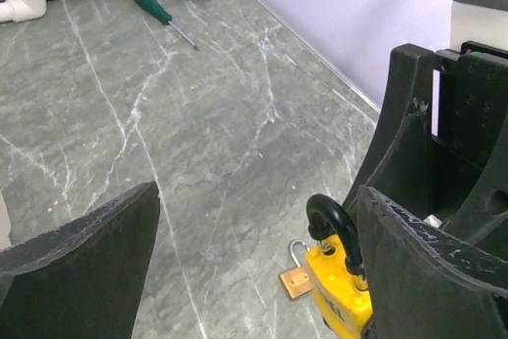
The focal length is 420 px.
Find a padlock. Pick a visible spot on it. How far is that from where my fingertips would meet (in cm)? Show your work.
Where the fingertips would meet: at (257, 193), depth ≈ 14.9 cm
Padlock: at (297, 282), depth ≈ 50.5 cm
Forward = object depth - fingertip depth = 50.5 - 14.9 = 35.6 cm
Right of the fingertips ≈ 3.4 cm
Down from the fingertips ≈ 14.9 cm
Distance = √(forward² + right² + down²) = √(35.6² + 3.4² + 14.9²) = 38.7 cm
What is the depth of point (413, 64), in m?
0.196
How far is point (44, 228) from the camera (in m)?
0.461
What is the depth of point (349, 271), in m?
0.183
